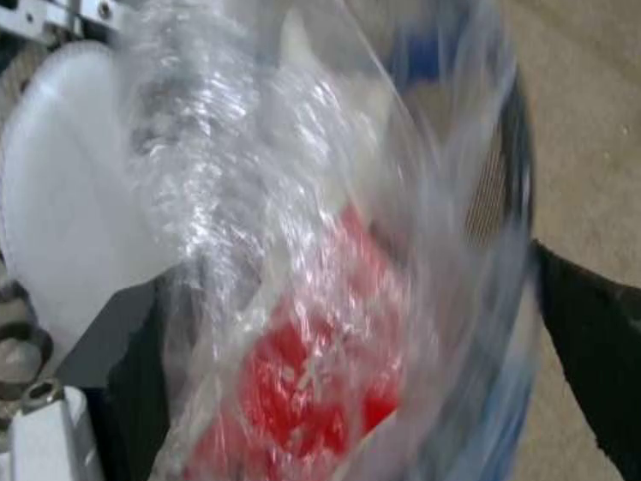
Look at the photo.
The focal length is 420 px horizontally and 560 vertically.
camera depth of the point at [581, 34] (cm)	81
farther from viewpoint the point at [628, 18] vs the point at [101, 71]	point at [628, 18]
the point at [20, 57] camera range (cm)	18
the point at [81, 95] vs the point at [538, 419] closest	point at [81, 95]
